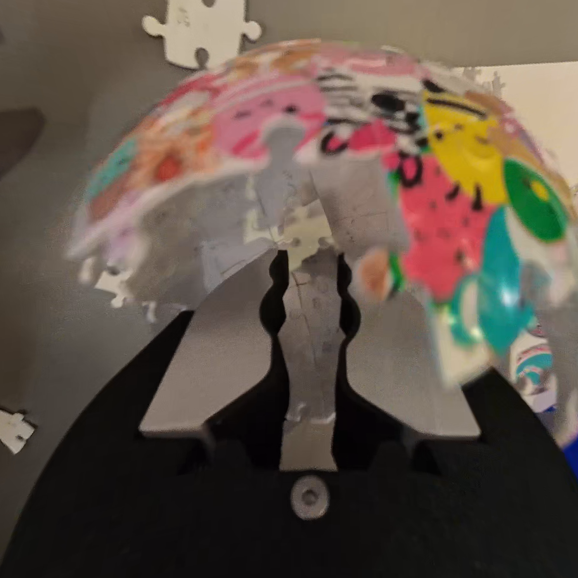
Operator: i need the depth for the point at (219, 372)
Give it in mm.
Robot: 76 mm
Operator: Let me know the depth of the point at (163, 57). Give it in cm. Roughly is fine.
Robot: 13 cm
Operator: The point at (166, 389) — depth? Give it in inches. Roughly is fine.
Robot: 3 in
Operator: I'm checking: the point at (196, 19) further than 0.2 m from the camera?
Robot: no
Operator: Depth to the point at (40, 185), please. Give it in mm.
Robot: 152 mm
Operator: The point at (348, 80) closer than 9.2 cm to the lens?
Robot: yes
